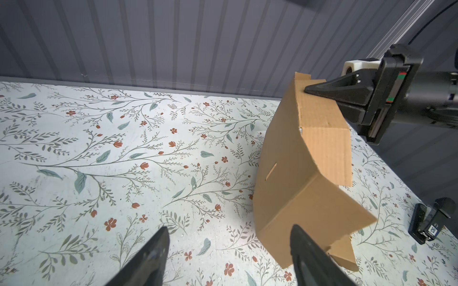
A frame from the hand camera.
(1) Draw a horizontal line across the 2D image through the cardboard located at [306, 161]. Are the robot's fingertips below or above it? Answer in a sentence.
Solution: In the 2D image, the robot's fingertips are below the cardboard located at [306, 161].
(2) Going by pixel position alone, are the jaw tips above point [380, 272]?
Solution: Yes.
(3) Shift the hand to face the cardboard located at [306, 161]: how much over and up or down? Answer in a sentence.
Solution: Go 7.4 centimetres right and 0.4 centimetres up.
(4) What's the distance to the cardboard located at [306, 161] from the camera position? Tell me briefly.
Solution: 15.3 centimetres or so.
